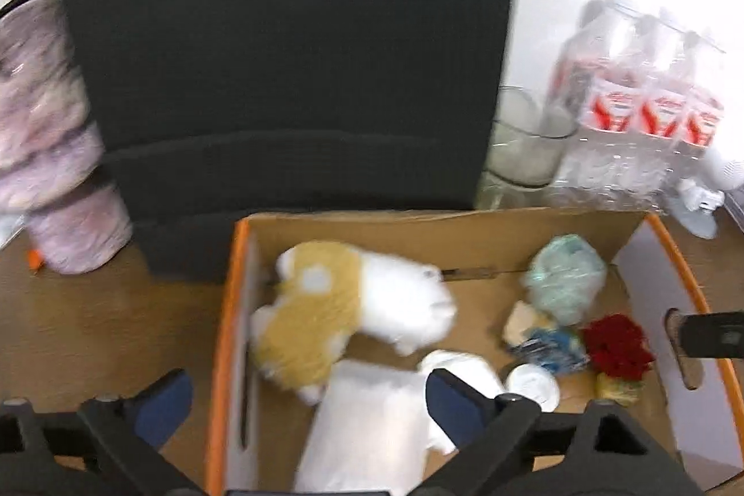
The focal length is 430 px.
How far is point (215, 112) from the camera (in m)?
0.24
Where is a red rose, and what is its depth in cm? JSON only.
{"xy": [619, 347], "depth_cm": 24.4}
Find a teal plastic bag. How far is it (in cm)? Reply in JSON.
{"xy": [564, 279], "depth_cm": 26.8}
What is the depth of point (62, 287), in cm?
35.2
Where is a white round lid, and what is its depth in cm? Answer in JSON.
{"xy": [533, 384], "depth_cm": 25.1}
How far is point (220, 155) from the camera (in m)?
0.26
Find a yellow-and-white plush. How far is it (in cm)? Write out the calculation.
Pixel: (342, 310)
Endpoints: (254, 350), (427, 263)
Apparent span = sqrt((427 - 254)**2 + (350 - 263)**2) = 194 px
Actual span ~ 12.7 cm
Distance from the camera = focal length * actual span / apparent span = 430 * 12.7 / 194 = 28.1 cm
